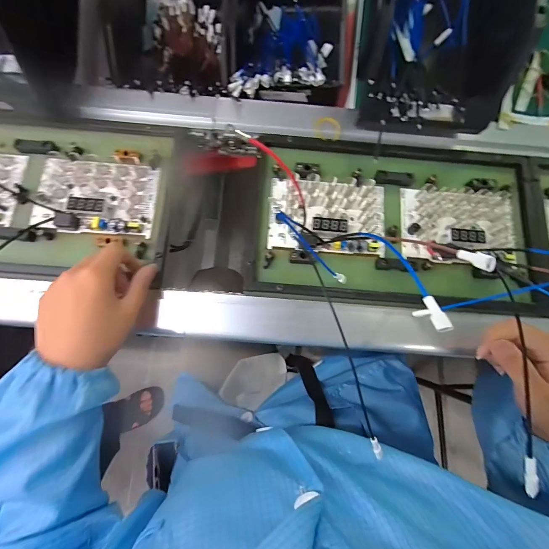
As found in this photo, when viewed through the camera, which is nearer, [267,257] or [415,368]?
[267,257]

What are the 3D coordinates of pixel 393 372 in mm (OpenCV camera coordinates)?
(198, 163, 512)

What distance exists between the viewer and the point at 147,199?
1.191 feet

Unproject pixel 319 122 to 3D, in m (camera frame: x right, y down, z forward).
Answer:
(0.057, -0.194, 0.391)

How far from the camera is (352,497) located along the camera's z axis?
23.6cm

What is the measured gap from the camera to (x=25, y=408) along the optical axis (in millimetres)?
223

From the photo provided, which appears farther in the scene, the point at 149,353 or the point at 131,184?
the point at 149,353

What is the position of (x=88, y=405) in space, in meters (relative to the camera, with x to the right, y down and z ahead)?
(-0.143, 0.101, 0.237)

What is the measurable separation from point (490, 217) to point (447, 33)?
0.236 m

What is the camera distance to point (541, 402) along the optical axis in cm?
25.0

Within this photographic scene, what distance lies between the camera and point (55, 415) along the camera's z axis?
22.6cm

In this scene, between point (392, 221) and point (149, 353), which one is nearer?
point (392, 221)

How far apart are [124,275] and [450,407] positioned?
1.098 meters

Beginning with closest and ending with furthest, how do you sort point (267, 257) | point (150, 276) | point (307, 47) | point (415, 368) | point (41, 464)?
point (41, 464), point (150, 276), point (267, 257), point (307, 47), point (415, 368)

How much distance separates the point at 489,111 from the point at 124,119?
0.428 m

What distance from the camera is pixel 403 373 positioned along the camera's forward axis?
51.8 cm

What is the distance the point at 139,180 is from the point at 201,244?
41.7cm

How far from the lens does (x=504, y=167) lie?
15.22 inches

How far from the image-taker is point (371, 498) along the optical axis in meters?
0.234

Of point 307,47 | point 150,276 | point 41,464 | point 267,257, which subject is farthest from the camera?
point 307,47

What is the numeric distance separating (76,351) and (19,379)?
0.142 feet

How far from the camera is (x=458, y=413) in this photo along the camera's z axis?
3.239 ft

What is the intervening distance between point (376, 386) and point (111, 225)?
1.457ft
